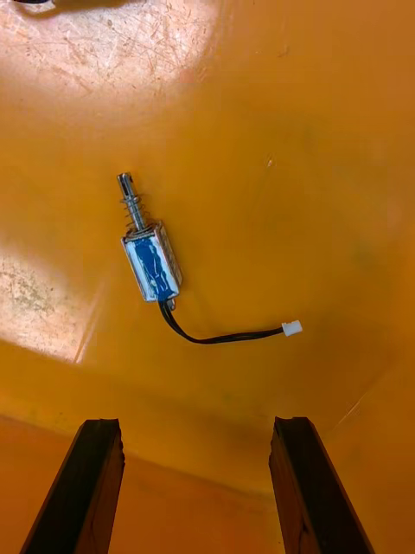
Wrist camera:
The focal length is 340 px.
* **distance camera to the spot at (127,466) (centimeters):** 20.1
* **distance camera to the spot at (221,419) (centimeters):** 19.2
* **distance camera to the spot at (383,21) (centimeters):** 11.6
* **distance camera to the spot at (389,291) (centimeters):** 15.9
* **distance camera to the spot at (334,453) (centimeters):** 19.7
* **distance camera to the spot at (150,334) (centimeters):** 16.8
